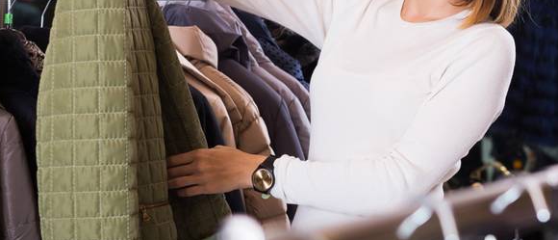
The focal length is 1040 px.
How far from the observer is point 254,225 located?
0.76 m

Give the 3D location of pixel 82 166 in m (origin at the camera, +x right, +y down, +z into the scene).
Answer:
(-0.26, 0.06, 1.39)

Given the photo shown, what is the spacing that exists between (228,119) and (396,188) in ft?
2.23

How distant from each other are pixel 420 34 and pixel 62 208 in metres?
0.60

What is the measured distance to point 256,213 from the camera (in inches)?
87.5

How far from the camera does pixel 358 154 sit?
1583mm

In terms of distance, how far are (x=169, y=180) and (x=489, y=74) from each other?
0.51 meters

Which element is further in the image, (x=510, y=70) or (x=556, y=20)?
(x=556, y=20)

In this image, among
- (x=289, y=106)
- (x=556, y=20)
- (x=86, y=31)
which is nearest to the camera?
(x=86, y=31)

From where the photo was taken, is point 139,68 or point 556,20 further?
point 556,20

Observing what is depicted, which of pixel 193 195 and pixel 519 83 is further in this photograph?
pixel 519 83

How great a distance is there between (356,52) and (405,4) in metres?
0.12

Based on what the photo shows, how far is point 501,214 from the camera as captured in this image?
0.82m

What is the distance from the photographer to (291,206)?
8.48 ft

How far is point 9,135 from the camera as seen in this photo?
1.63 metres

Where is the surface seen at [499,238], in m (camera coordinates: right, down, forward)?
(0.22, 0.12, 1.05)

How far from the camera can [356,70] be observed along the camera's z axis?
1609 millimetres

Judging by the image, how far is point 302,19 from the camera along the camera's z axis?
1.78 metres

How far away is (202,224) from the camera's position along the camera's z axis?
1.69 metres

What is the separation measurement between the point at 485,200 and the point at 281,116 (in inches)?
60.2

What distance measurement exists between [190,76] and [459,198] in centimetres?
134

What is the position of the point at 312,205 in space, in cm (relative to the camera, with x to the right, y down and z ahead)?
(5, 13, 153)

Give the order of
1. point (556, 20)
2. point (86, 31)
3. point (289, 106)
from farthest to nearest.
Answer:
point (556, 20) > point (289, 106) > point (86, 31)
